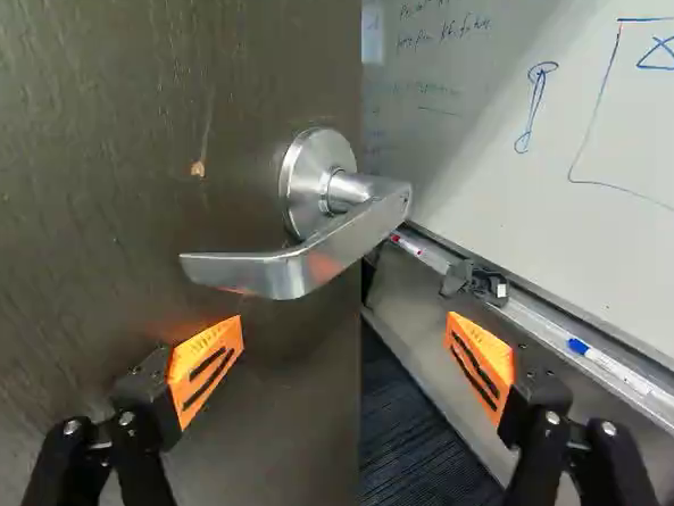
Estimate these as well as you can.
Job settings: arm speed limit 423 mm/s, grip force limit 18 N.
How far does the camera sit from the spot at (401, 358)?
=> about 1196 millimetres
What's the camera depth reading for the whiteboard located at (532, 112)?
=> about 485 millimetres
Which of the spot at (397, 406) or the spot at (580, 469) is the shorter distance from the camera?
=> the spot at (580, 469)
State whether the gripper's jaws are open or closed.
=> Open
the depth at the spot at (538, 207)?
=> about 515 millimetres
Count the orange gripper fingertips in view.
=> Two
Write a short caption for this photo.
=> Gripper approaching a door handle
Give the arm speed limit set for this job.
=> 423 mm/s
